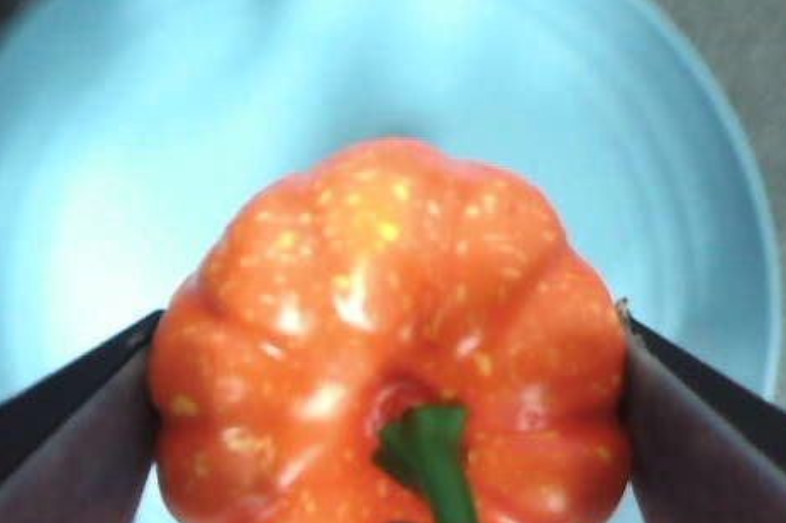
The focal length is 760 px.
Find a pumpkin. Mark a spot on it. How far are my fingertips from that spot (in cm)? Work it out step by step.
Where the fingertips would meet: pixel (389, 331), depth: about 13.4 cm
Pumpkin: pixel (392, 357), depth: about 10.2 cm
Forward = object depth - fingertip depth = 10.2 - 13.4 = -3.2 cm
Right of the fingertips: about 0.0 cm
Down from the fingertips: about -0.3 cm
Total distance = sqrt(forward^2 + right^2 + down^2) = sqrt((-3.2)^2 + 0.0^2 + (-0.3)^2) = 3.2 cm
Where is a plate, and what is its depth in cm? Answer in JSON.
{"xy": [73, 170], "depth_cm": 19.7}
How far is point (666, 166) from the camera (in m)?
0.200
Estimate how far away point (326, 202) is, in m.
0.109
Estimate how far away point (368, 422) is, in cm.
10.2
